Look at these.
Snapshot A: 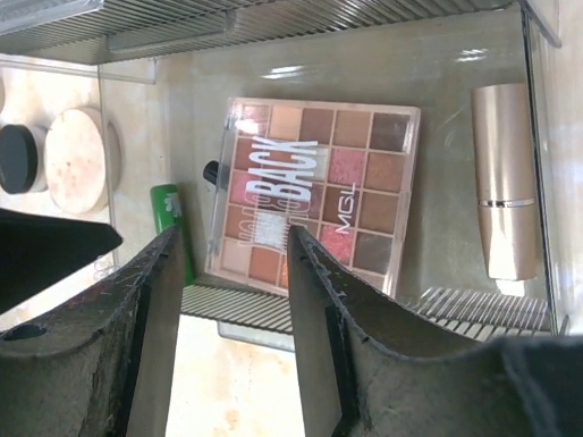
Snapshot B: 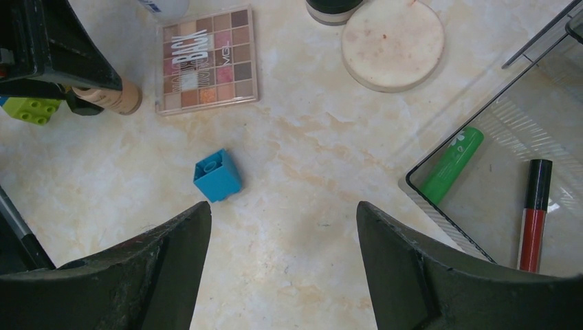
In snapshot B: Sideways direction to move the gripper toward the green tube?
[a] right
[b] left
[a] right
